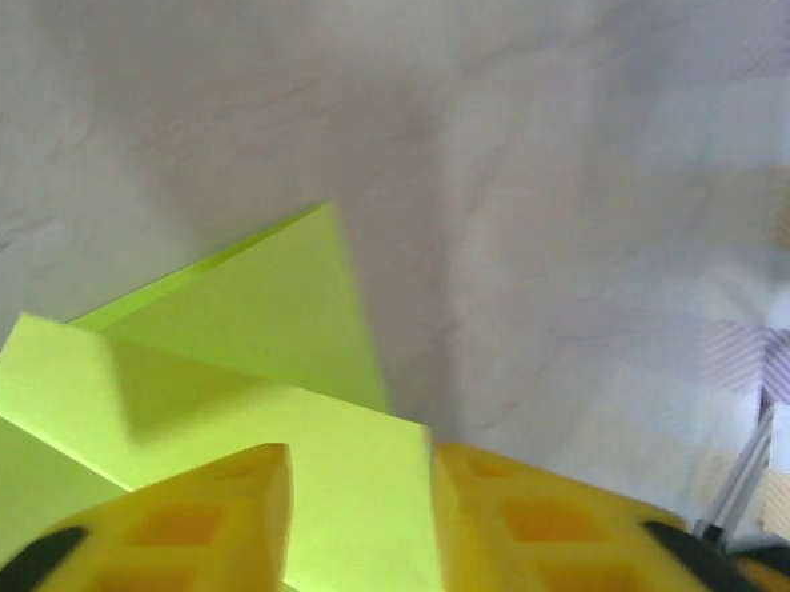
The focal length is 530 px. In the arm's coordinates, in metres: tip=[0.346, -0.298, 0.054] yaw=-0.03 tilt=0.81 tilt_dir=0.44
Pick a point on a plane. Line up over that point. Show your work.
Plane: at (244, 394)
Going straight down, the gripper lands at: (268, 425)
Gap right in the image ≈ -0.005 m
Gap up in the image ≈ 0.008 m
Image right, in the arm's axes = (cos(yaw), sin(yaw)) = (cos(-0.03), sin(-0.03)) = (1.000, -0.030)
Image up, in the arm's axes = (-sin(yaw), cos(yaw)) = (0.030, 1.000)
Move = gap right × image right + gap up × image up = -0.005 × (1.000, -0.030) + 0.008 × (0.030, 1.000) = (-0.005, 0.008) m
Target = tip + move = (0.346, -0.298) + (-0.005, 0.008) = (0.341, -0.290) m
Length of the move = √((-0.005)² + 0.008²) = 0.009 m
Lined up already (within 0.02 m)? 0.009 < 0.02, so yes
